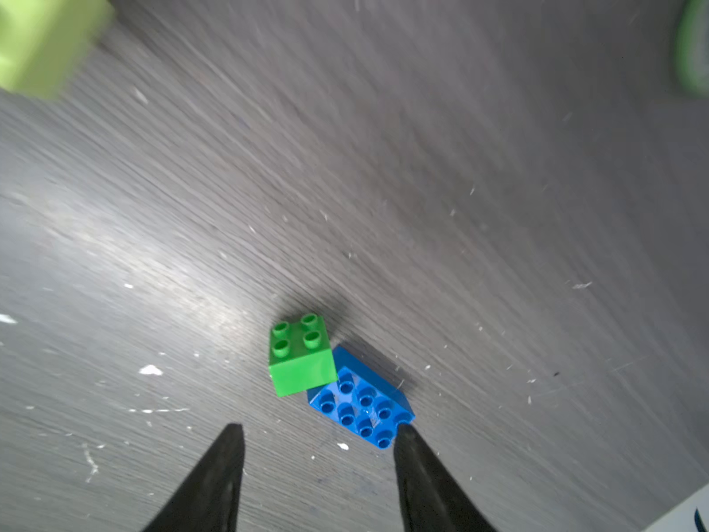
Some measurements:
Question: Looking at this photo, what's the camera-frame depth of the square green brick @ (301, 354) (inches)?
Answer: Approx. 5.6 inches.

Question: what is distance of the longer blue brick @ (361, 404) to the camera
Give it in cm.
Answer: Approx. 17.2 centimeters.

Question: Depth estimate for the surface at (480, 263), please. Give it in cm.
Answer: Approx. 18.5 centimeters.

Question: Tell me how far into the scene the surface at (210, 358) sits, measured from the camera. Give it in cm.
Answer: Approx. 16.6 centimeters.

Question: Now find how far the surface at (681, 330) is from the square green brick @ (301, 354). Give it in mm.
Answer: Approx. 288 millimeters.

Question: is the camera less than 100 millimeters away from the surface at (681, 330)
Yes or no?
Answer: No.

